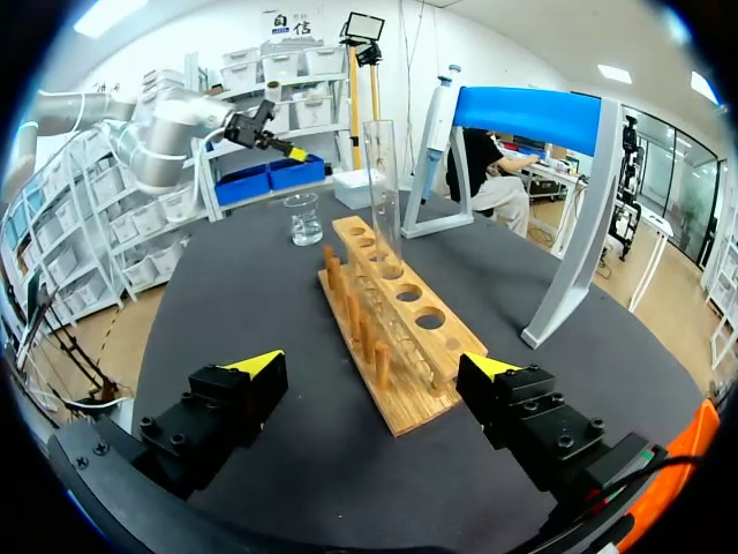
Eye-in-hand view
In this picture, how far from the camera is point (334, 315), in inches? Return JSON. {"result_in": 10.8}
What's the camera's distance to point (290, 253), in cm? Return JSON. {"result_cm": 41.8}
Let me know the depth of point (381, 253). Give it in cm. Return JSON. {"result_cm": 19.5}
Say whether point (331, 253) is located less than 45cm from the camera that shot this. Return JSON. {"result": true}
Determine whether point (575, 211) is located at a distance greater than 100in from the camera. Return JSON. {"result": false}
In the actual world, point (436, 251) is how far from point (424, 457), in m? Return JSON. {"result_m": 0.312}
